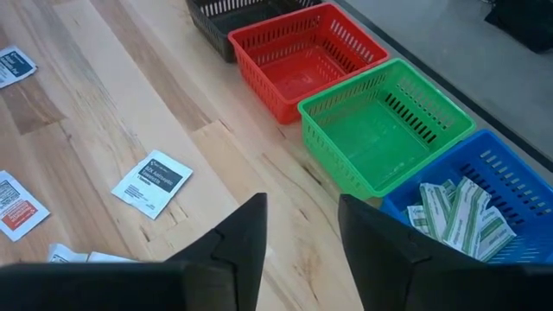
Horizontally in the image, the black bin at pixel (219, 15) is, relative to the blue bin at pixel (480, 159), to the left.
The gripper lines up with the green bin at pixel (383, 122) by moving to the right.
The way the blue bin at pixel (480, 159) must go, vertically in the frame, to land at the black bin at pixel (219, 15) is up.
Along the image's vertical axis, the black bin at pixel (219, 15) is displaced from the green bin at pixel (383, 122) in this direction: up.
